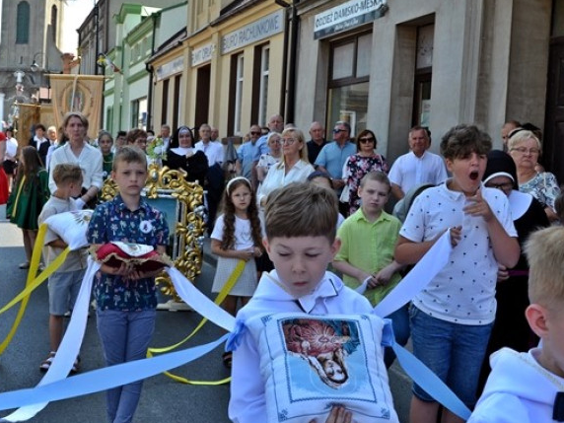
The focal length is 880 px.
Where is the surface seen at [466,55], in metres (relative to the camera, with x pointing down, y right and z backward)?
(-2.12, 2.51, -12.36)

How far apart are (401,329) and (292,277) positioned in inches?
118

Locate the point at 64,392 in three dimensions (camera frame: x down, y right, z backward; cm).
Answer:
(61, -73, -290)

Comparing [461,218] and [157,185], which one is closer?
[461,218]

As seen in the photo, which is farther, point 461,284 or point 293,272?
point 461,284

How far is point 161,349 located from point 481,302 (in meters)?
3.77

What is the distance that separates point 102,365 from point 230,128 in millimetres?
19094

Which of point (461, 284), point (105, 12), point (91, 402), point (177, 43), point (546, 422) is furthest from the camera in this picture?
point (105, 12)

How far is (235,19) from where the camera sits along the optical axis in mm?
24927

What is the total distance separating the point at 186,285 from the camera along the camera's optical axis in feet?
12.8

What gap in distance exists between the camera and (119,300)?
16.7 ft

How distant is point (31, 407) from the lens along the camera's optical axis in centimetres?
386

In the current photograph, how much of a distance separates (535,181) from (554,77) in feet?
16.7

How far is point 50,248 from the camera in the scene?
24.3ft

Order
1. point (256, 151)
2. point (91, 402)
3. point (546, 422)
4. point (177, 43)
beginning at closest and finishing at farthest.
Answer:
point (546, 422) → point (91, 402) → point (256, 151) → point (177, 43)

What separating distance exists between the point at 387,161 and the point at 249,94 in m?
9.31

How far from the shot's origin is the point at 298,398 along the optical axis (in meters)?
2.38

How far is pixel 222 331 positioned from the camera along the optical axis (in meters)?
8.65

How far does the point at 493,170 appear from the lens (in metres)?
5.61

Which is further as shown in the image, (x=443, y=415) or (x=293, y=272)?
(x=443, y=415)

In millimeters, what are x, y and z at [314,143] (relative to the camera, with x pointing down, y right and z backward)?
(-1105, 513, -14462)

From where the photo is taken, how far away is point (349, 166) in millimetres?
11758

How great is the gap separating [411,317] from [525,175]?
6.25 ft
